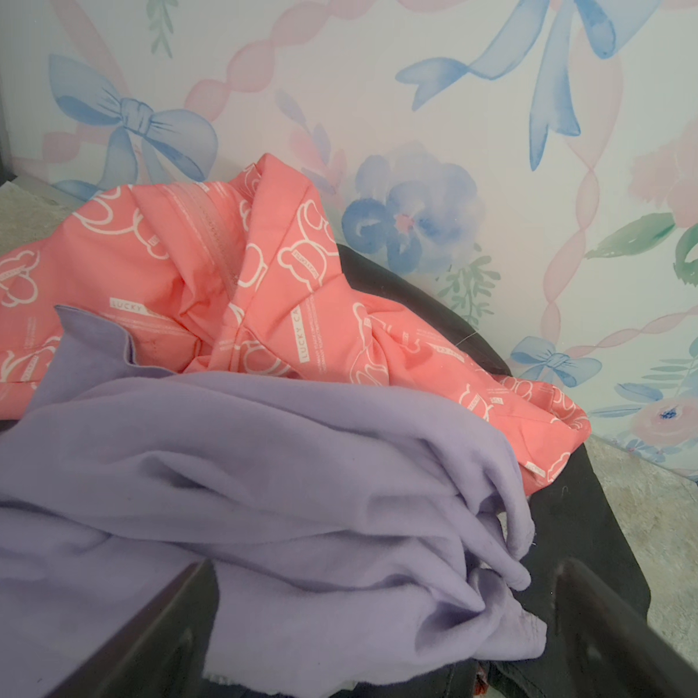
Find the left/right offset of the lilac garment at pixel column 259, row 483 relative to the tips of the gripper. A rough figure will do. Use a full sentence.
Measured sideways from the fingers, the position of the lilac garment at pixel column 259, row 483 is 0.05 m to the left.
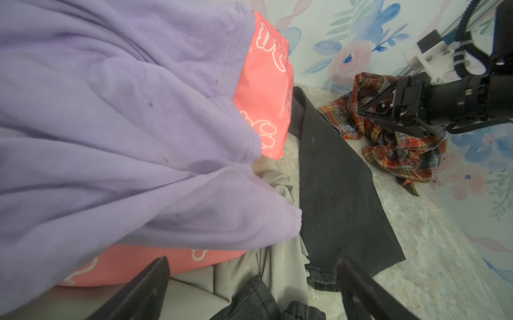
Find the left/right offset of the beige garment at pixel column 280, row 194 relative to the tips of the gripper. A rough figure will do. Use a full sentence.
Measured sideways from the fingers, the position of the beige garment at pixel column 280, row 194 is 0.04 m to the right.
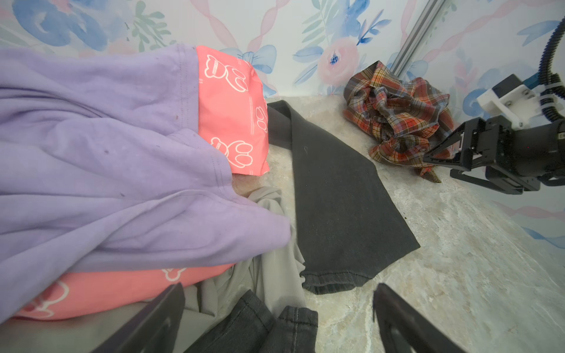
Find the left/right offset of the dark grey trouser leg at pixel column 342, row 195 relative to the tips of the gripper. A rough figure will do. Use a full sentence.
Measured sideways from the fingers, the position of the dark grey trouser leg at pixel column 342, row 195 is 0.12 m to the right.
